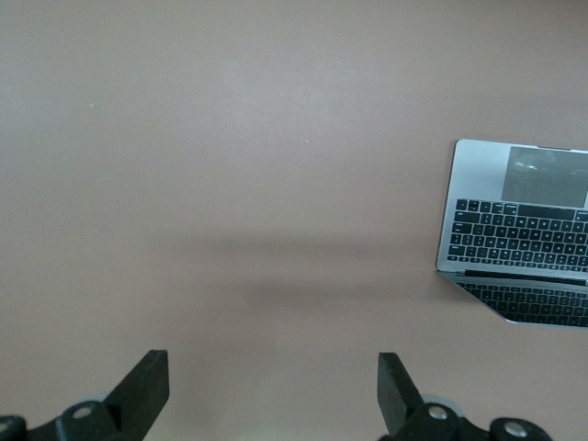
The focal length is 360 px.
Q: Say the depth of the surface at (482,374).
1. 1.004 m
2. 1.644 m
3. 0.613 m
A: 3.
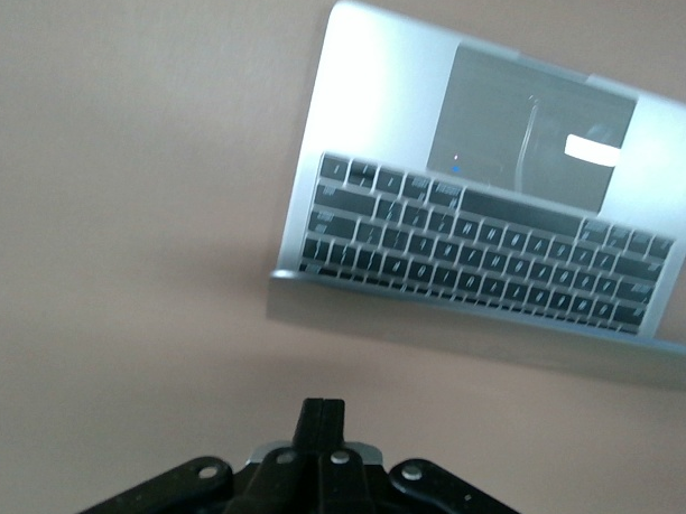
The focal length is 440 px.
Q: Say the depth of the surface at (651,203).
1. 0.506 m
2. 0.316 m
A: 2.
